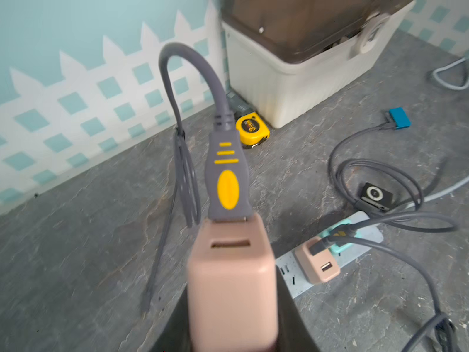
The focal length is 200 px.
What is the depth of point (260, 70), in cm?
33.0
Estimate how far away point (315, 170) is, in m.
0.321
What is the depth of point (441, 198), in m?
0.301
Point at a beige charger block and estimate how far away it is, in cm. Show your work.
Position in the image: (237, 314)
Edge pixels: (187, 285), (276, 281)
Apparent span = sqrt((276 - 187)**2 + (285 - 281)**2) = 89 px
Physical span ~ 2.4 cm
Depth = focal length * physical span / apparent span = 200 * 2.4 / 89 = 5.4 cm
